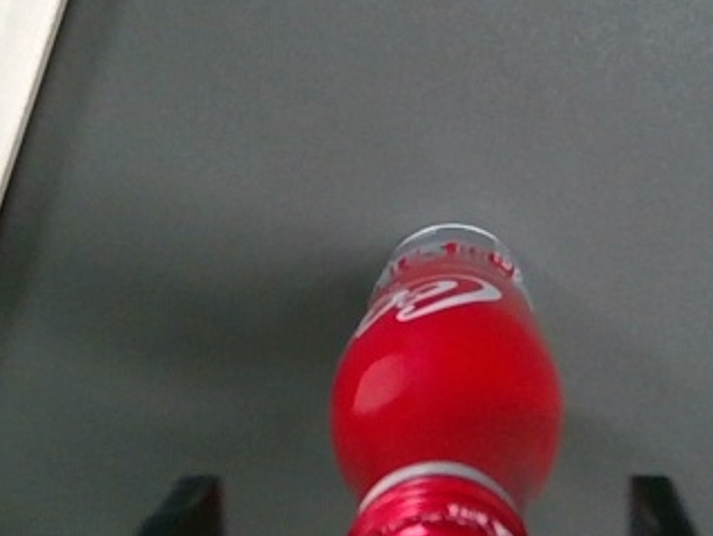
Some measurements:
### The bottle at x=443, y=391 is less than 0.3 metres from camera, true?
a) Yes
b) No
a

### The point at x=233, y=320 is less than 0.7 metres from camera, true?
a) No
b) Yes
b

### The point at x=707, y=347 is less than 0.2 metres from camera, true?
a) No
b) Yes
a

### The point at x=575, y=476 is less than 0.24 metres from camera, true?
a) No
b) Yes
a

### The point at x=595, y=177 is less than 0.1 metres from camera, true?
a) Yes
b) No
b

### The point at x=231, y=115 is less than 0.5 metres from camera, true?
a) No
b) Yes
b

